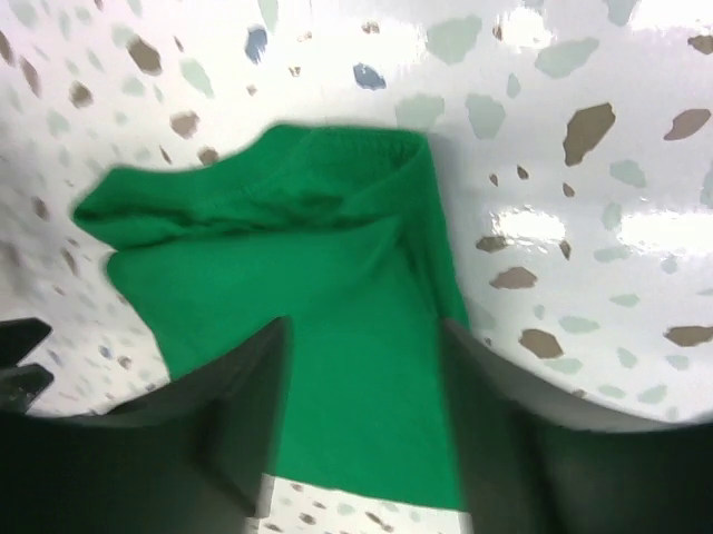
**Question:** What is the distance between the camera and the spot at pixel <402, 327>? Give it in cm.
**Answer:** Approx. 21.6 cm.

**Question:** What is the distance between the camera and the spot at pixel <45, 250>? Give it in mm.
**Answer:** Approx. 350 mm.

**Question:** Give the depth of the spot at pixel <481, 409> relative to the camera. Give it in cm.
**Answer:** Approx. 9.3 cm.

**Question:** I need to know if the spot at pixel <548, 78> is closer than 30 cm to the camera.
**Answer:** Yes.

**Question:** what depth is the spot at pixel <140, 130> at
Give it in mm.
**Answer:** Approx. 252 mm.

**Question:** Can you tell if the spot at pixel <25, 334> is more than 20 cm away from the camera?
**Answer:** Yes.

